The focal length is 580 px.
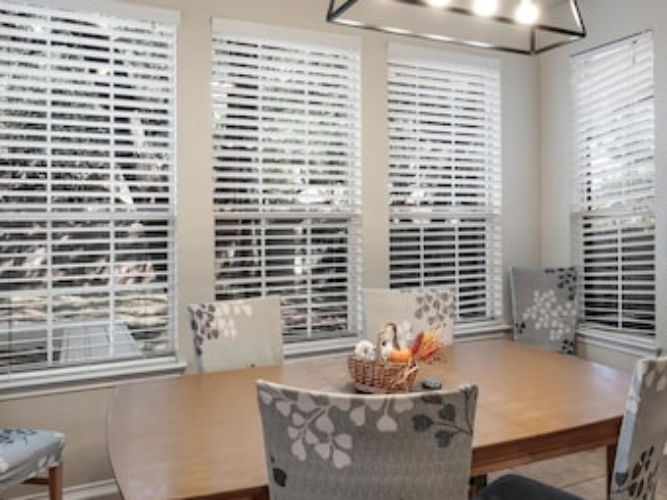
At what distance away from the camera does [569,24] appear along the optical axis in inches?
156

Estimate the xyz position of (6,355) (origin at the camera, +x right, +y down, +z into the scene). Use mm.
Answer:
(-1607, 517, 2895)

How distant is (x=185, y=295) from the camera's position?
3.21m

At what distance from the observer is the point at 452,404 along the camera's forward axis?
1.21 meters

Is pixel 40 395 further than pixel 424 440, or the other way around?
pixel 40 395

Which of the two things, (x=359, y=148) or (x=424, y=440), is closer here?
(x=424, y=440)

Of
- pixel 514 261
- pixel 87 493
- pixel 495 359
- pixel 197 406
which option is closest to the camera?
pixel 197 406

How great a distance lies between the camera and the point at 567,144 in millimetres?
4070

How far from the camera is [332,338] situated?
363cm

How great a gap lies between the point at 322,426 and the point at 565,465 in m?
2.68

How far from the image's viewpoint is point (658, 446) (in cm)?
158

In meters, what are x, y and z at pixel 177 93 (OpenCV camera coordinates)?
(-0.84, -0.85, 3.13)

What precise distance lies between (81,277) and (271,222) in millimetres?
1077

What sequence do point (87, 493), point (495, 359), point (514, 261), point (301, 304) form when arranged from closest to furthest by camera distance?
point (495, 359) → point (87, 493) → point (301, 304) → point (514, 261)

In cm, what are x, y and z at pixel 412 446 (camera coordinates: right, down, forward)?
(17, 41, 122)

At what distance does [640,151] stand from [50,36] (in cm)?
342

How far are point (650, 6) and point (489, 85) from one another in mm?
1084

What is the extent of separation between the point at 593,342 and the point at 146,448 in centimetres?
325

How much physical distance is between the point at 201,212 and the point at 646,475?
2.43 meters

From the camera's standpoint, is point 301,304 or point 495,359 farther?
point 301,304

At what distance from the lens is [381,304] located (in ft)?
9.71

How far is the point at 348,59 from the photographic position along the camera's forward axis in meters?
3.62

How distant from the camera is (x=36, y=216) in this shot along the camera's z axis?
2874 mm
